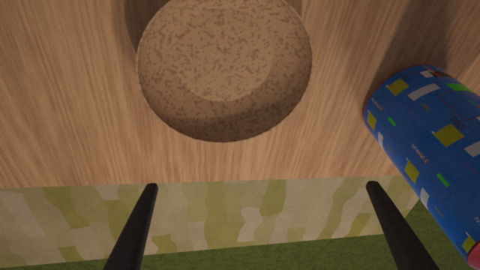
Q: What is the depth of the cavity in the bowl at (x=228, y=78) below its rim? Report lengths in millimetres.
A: 23 millimetres
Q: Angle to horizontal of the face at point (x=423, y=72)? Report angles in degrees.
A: 90 degrees
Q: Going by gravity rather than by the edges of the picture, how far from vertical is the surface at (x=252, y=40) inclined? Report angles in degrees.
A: 90 degrees
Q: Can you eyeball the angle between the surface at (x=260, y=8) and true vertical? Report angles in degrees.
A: 50 degrees
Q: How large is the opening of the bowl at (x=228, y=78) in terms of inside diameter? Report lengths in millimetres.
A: 96 millimetres
